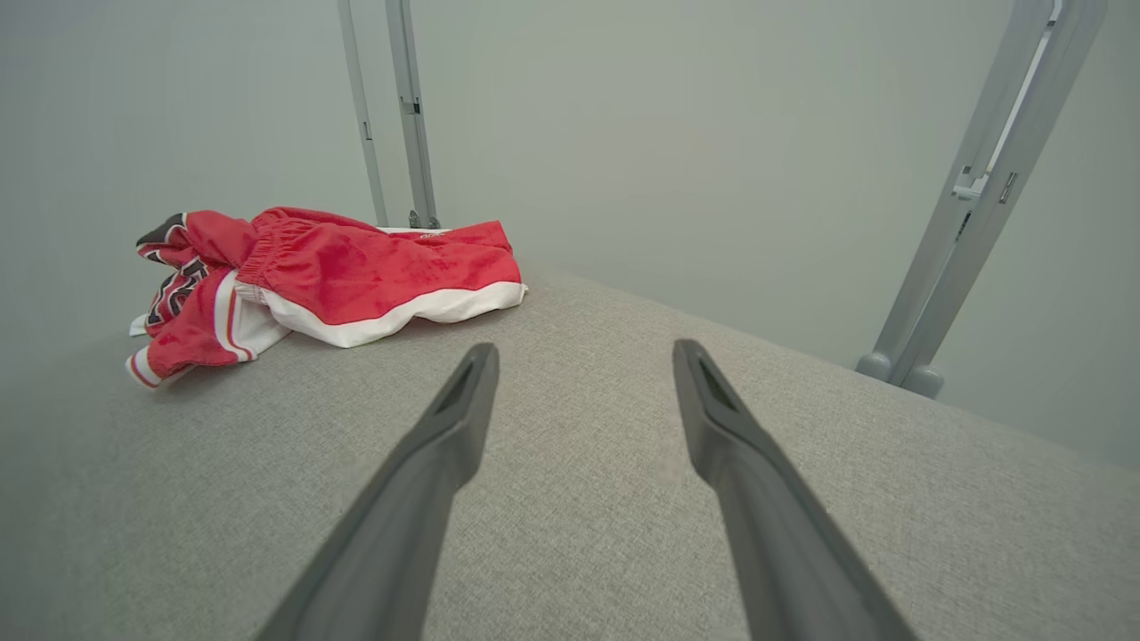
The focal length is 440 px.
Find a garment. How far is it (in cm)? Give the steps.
Pixel: (356, 271)
Edges: (152, 304), (503, 230)
Size in pixels = √((503 − 152)² + (304 − 230)²) = 359 px
Physical size ≈ 34.0 cm
Distance = focal length × physical size / size in pixels = 440 × 34.0 / 359 = 41.7 cm
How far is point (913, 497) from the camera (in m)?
0.244
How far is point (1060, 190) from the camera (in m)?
0.450
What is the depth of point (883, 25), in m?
0.484
